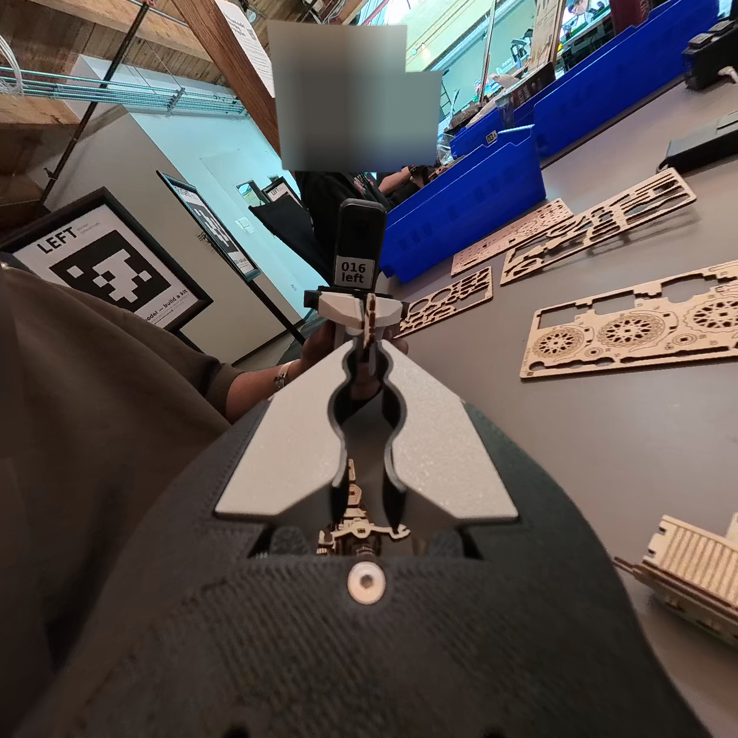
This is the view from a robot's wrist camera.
point (121, 148) depth (from camera): 3.47 m
point (469, 521) depth (from camera): 0.06 m
point (250, 4) depth (from camera): 3.97 m
point (303, 284) depth (from camera): 4.89 m
point (281, 212) depth (from camera): 1.21 m
